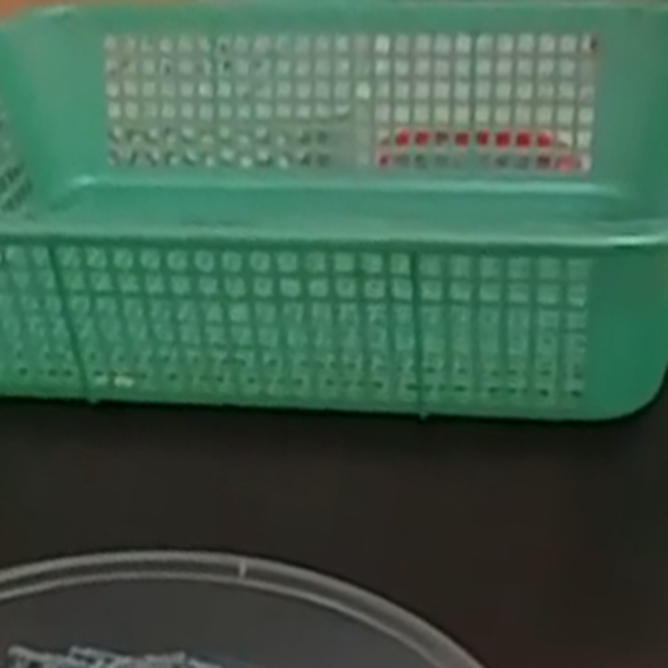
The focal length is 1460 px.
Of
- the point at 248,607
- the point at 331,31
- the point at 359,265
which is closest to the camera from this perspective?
the point at 248,607

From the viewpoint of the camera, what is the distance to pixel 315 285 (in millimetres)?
557

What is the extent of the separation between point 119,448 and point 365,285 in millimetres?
143

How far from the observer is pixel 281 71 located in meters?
0.798

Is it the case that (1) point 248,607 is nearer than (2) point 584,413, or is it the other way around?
(1) point 248,607

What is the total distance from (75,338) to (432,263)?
6.03 inches

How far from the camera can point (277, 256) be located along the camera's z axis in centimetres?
54.3

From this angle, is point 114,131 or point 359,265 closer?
point 359,265

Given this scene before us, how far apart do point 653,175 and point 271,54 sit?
0.696 feet

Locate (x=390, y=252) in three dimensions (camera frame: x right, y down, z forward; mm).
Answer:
(21, -30, 533)

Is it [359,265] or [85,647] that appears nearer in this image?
[85,647]

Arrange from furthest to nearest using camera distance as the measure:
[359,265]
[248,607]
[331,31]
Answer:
[331,31]
[359,265]
[248,607]

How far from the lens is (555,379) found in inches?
22.25

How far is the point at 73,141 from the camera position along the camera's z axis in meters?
0.810

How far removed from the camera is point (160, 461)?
0.623 m

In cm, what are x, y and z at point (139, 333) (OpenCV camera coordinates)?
(-7.8, 0.0, 58.3)

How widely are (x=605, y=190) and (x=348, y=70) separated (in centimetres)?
15.1

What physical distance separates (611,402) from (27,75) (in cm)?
37.8

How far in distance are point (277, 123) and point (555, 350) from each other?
322 millimetres

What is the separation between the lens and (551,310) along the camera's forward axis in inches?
21.39

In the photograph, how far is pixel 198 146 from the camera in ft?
2.826

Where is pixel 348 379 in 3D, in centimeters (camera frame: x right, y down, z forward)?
(0.6, 1.8, 58.3)

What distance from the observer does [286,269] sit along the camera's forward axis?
55.0cm
